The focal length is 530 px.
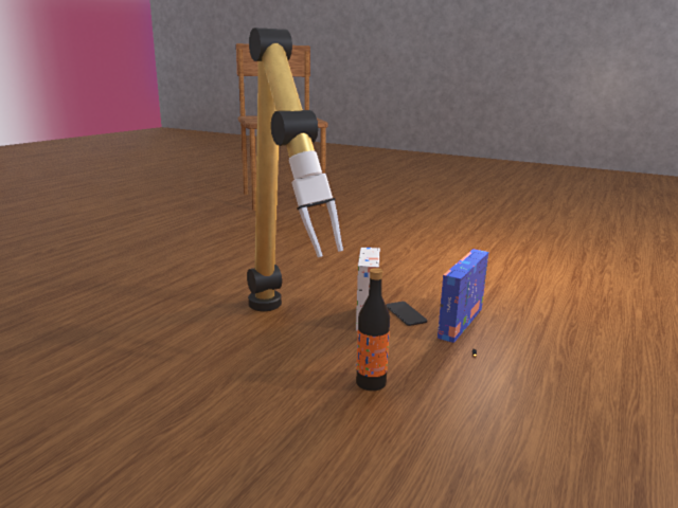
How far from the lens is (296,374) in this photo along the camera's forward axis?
1.350 metres

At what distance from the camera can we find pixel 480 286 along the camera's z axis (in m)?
1.658

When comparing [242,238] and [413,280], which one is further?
[242,238]

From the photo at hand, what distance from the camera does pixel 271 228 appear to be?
1.599 metres

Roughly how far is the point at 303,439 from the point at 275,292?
69.5 centimetres

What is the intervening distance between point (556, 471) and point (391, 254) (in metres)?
1.274

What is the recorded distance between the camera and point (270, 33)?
4.444 feet

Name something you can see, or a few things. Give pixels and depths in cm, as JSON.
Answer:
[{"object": "bottle", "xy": [373, 337], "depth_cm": 123.7}, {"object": "box", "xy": [462, 294], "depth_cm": 149.7}, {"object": "phone", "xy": [406, 313], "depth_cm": 167.4}]

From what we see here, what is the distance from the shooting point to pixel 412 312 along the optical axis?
5.518ft

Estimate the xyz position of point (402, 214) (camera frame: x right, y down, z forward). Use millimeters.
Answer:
(338, -213, 2832)

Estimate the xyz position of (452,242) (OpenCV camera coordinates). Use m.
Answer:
(0.515, -0.050, 2.386)

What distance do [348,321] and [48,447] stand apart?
2.808ft

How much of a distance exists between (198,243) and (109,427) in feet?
4.074

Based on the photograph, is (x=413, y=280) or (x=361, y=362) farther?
(x=413, y=280)

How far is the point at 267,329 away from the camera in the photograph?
5.162 ft

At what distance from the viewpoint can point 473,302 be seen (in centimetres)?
161.6

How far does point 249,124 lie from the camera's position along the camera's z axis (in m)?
2.695

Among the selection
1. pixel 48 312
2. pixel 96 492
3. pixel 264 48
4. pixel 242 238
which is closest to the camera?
pixel 96 492
